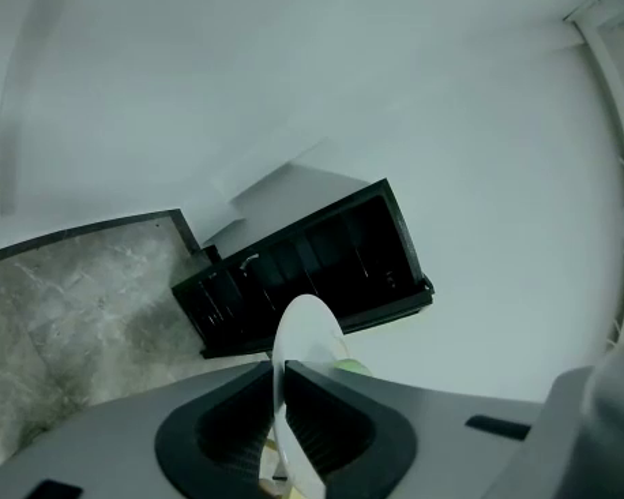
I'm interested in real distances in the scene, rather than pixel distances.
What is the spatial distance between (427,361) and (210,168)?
61.63 inches

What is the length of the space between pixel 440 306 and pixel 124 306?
149.8 cm

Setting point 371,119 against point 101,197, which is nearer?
point 101,197

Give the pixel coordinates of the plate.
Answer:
[300, 351]

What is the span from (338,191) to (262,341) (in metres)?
0.74

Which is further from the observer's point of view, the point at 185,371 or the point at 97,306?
the point at 185,371

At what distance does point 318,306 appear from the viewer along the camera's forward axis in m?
0.16

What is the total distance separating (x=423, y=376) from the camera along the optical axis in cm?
111.7

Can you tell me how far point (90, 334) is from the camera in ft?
1.47

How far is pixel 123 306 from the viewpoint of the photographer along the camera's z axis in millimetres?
615

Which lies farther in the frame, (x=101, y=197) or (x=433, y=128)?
(x=433, y=128)

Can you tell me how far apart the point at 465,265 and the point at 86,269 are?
5.502ft

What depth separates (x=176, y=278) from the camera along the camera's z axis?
925 millimetres

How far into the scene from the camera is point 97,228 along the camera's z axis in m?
0.59

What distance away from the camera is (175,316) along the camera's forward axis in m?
0.83

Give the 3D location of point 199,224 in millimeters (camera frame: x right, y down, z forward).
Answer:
(-610, -147, 1020)

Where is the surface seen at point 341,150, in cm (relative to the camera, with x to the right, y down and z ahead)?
(14.0, -44.6, 89.9)

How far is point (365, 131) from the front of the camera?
86.0 cm
